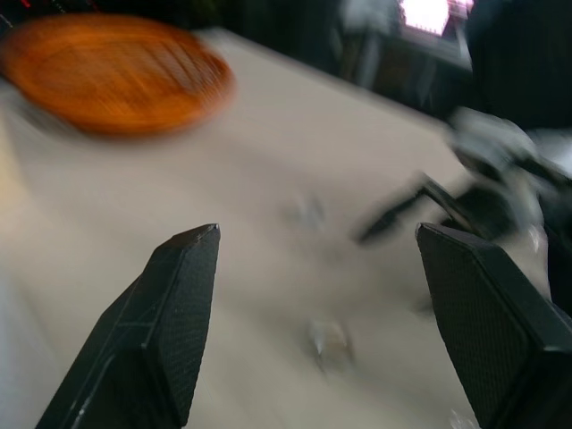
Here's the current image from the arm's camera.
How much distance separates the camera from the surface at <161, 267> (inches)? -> 2.8 in.
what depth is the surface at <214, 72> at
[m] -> It's about 0.556 m away.
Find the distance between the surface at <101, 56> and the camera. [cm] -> Approximately 52.5 cm.
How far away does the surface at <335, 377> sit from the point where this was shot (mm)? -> Maybe 282 mm.
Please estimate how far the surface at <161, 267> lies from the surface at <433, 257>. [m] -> Estimated: 0.070 m.
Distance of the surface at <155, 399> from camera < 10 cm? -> yep
